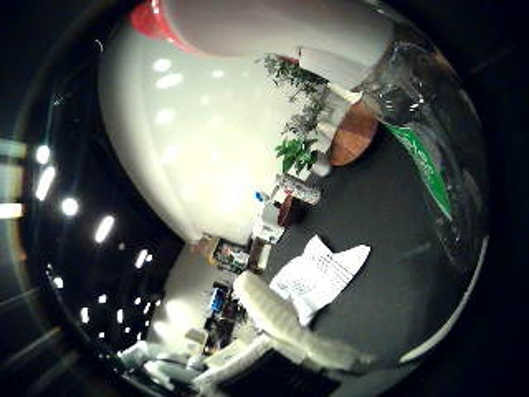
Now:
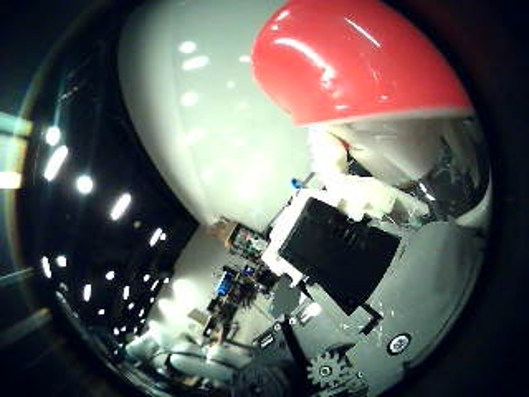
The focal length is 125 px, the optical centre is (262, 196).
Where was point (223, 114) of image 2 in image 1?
[191, 135]
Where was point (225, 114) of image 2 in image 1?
[193, 135]
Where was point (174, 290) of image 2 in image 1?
[167, 311]
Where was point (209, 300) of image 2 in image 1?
[204, 319]
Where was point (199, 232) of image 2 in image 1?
[184, 250]
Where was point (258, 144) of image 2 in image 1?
[225, 161]
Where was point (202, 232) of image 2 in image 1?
[187, 250]
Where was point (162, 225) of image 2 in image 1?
[147, 246]
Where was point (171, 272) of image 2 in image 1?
[161, 293]
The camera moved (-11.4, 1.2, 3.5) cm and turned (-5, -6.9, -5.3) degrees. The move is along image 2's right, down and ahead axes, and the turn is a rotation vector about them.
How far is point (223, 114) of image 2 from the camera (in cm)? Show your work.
Same point in image 1: (191, 135)
Lens distortion: too large to triangulate
Depth by eye ≈ 80.0 cm
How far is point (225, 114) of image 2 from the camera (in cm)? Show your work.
Same point in image 1: (193, 135)
Lens distortion: too large to triangulate
Depth by eye ≈ 79.6 cm
